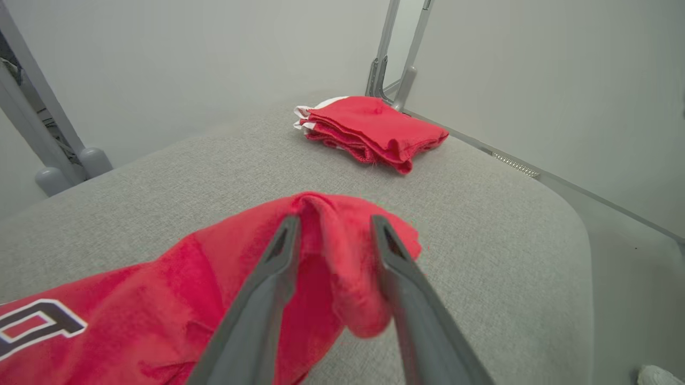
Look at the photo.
Query: What's the length of the vector from the spot at pixel (x=106, y=75) to the spot at pixel (x=626, y=36)? Give it in mm. Reply in plain English.
Result: Approximately 1137 millimeters.
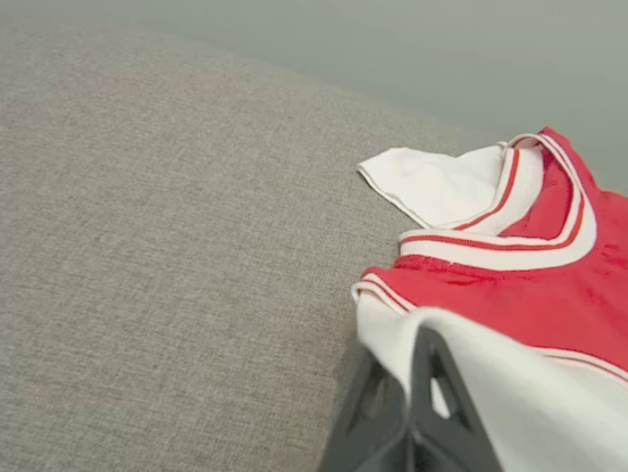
Query: What's the length of the vector from the spot at pixel (x=88, y=210) to the spot at pixel (x=527, y=314)? Give it in mm. Reply in plain English.
Result: Approximately 183 millimeters.
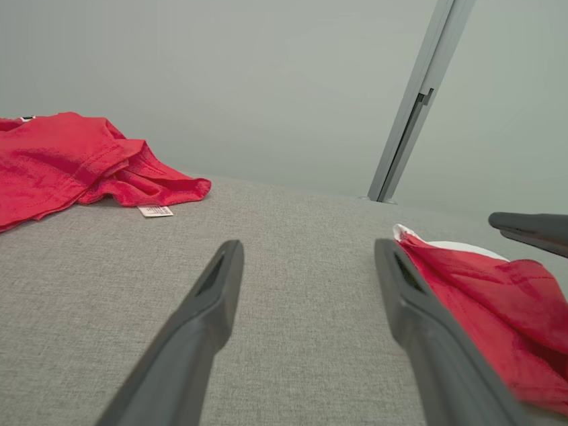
Query: What's the length of the vector from the spot at pixel (x=273, y=216) to the spot at pixel (x=355, y=313)? Give it in mm. Reply in plain English.
Result: Approximately 153 millimeters.
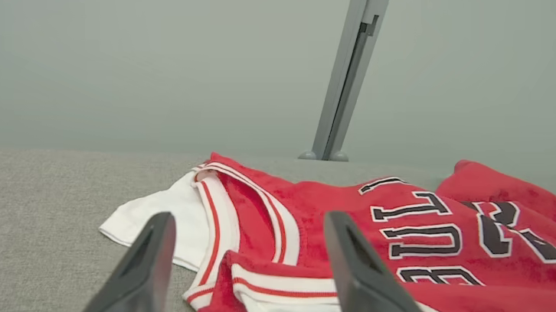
Query: What's the length of the vector from the spot at pixel (x=508, y=22) to the spot at pixel (x=494, y=131)? Give it in mm. Reply in plain English.
Result: Approximately 231 millimeters.
